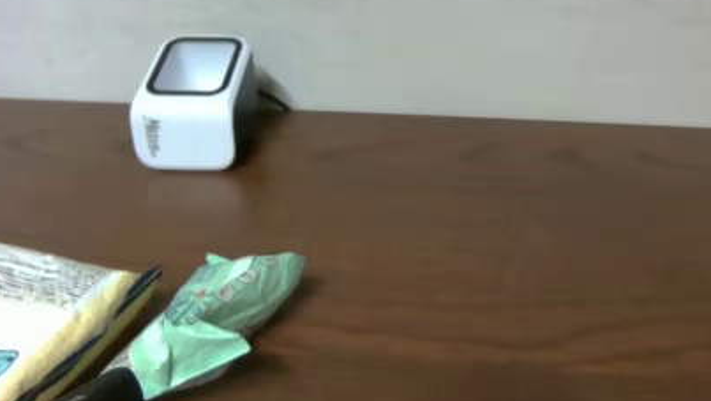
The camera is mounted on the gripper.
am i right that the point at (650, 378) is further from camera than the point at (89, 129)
No
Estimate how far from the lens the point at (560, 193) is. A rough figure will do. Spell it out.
Eighteen inches
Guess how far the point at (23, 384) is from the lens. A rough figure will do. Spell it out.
Eleven inches
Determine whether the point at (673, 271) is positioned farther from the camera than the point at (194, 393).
Yes
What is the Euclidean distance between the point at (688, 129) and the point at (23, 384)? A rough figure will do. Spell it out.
Twenty-three inches
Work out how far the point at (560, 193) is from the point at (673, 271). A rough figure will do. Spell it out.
Five inches
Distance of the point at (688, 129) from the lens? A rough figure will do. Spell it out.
Twenty-one inches
